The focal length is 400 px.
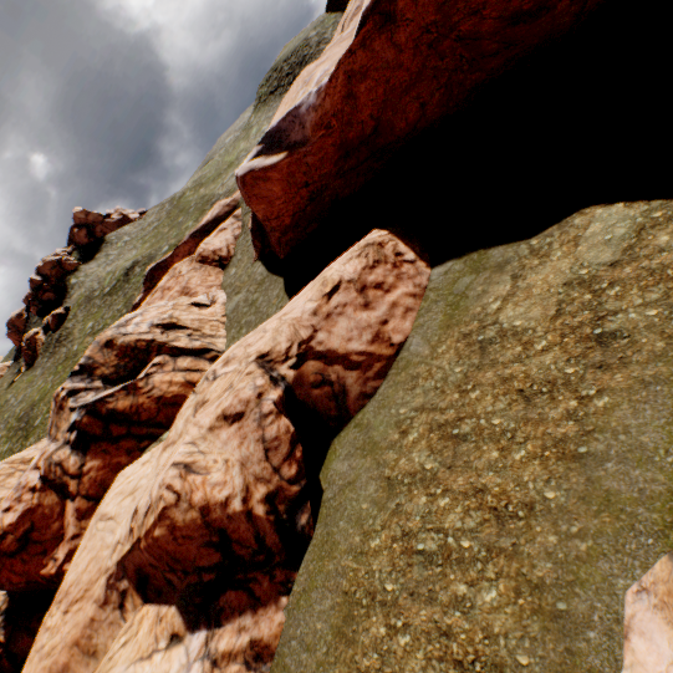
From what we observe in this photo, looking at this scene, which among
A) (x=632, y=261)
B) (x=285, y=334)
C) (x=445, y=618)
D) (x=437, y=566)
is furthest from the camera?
(x=285, y=334)

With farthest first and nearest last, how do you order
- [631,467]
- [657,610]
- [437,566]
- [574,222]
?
[574,222] > [437,566] > [631,467] > [657,610]

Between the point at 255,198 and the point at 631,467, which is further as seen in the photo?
the point at 255,198

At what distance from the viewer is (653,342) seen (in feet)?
28.3

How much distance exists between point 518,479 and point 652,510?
2443 millimetres

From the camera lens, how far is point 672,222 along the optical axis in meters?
9.72

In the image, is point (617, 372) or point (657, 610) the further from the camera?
point (617, 372)

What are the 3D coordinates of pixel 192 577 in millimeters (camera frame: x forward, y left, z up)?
(11556, 4160, -6963)

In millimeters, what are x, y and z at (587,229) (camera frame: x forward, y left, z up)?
(11307, -7207, 3067)

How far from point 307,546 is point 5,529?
1757 cm

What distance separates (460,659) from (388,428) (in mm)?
5796

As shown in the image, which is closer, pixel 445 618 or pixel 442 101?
pixel 445 618

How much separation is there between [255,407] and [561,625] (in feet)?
31.2

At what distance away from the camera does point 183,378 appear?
22.1 meters

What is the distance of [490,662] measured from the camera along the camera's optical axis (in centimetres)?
749

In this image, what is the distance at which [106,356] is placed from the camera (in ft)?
77.2

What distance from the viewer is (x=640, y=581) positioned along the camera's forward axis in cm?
662

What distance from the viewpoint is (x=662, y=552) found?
6762 mm

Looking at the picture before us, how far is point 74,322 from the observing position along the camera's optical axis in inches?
2233

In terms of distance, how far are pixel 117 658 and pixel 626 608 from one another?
12822mm

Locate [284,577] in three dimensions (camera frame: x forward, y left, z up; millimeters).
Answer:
(11173, 1459, -6755)

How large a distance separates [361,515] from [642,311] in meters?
8.70

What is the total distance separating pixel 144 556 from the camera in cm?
1246
